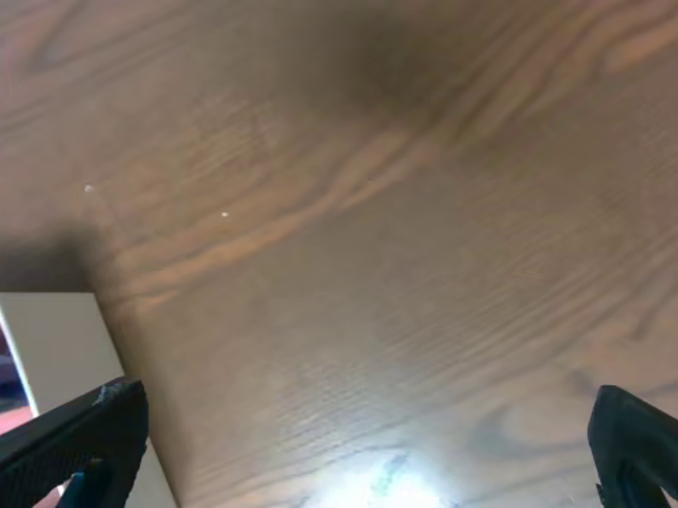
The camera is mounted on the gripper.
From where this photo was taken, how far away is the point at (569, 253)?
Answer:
32.2cm.
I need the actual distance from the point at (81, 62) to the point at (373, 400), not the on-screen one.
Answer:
37.9cm.
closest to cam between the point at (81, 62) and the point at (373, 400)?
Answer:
The point at (373, 400).
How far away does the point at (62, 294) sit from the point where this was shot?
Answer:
35.1cm.
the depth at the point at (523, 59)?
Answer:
33.9cm.
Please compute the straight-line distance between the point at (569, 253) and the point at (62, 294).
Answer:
37.5cm.
